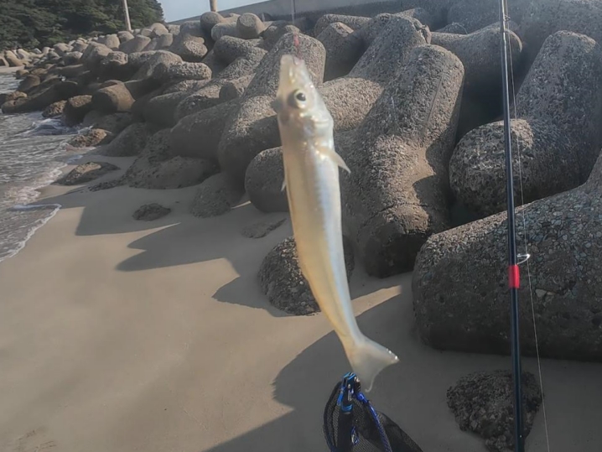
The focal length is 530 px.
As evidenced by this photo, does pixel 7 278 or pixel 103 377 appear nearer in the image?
pixel 103 377

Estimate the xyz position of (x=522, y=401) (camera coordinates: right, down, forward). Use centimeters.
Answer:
(120, 95, 287)

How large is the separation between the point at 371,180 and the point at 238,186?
308 centimetres

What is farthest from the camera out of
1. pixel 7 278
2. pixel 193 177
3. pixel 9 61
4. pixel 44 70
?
pixel 9 61

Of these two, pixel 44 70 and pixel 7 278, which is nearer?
pixel 7 278

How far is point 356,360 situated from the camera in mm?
1212

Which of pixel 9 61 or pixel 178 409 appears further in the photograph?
pixel 9 61

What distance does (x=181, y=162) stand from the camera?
852cm

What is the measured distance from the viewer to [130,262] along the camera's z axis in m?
6.15

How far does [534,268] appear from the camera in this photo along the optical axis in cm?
329

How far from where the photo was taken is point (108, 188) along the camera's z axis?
30.1 ft

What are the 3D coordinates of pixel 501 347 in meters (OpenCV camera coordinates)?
(1.31, 0.79, 3.45)

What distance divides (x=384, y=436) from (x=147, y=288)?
12.0 feet

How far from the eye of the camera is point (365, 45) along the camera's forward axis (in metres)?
9.55

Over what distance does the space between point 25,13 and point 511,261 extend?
61962mm

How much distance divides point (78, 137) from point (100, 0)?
53.2m

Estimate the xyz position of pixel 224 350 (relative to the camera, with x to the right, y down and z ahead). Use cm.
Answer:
(-62, 101, 429)

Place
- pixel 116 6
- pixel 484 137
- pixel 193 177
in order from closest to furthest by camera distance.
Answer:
pixel 484 137 < pixel 193 177 < pixel 116 6

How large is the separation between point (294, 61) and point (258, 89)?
7050mm

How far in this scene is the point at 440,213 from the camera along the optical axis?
4.66 meters

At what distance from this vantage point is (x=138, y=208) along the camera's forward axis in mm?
7785

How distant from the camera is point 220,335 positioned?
4.50 m

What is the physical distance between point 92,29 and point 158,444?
61.4 m
